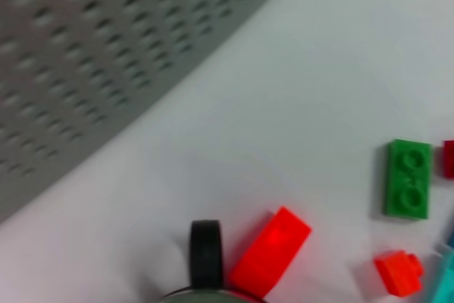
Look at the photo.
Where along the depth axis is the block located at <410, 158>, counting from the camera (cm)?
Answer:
21.6
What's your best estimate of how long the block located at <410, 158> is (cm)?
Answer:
3.1
